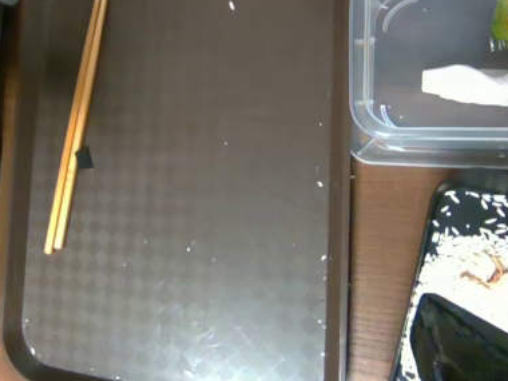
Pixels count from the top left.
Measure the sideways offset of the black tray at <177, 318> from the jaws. Left by 0.5 in.
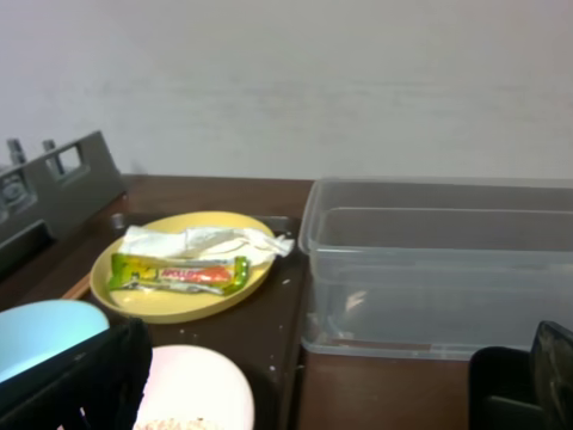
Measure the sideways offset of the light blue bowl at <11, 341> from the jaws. Left by 9.8 in.
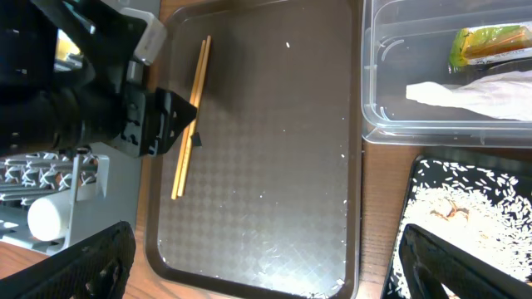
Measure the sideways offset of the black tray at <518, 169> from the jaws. Right by 9.7 in.
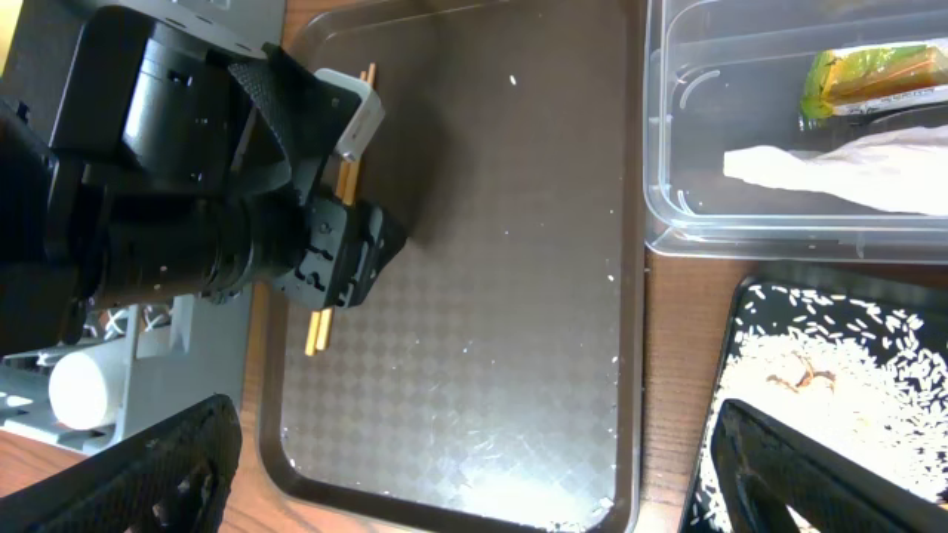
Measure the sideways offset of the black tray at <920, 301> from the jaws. Right by 9.6 in.
